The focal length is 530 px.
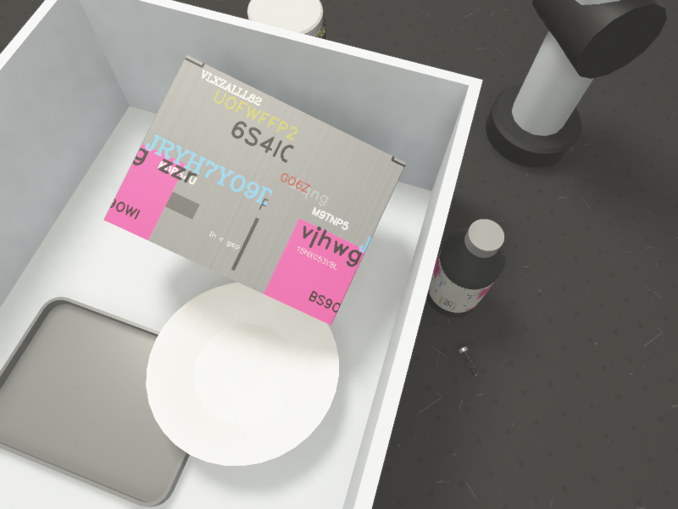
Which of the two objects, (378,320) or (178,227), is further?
(378,320)

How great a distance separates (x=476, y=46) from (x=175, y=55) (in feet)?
1.318

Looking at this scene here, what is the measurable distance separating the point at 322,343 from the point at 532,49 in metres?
0.505

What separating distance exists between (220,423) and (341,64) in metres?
0.337

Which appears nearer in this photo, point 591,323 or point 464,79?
point 464,79

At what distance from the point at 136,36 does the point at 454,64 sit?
15.55 inches

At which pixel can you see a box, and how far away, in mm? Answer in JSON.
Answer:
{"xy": [256, 190], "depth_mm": 439}

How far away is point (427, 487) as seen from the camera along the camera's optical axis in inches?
18.45

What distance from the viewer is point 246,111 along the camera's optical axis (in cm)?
44.0

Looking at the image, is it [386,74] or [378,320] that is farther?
[378,320]

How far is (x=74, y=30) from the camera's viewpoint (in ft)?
1.683

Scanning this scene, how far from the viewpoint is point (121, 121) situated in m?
0.631

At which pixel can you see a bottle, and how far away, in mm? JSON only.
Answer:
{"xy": [466, 268], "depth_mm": 454}

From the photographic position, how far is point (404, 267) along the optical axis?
1.833 feet

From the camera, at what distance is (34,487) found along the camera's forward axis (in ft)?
1.494

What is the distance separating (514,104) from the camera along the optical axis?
606 millimetres

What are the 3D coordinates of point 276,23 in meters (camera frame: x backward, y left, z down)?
(-0.522, 0.062, -0.229)

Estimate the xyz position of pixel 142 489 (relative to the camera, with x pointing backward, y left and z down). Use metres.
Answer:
(-0.455, 0.170, 0.204)

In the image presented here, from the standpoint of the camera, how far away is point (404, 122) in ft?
1.697

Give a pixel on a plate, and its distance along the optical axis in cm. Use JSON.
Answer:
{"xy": [241, 376], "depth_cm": 48.3}

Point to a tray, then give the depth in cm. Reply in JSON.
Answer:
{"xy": [88, 403], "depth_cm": 48.4}
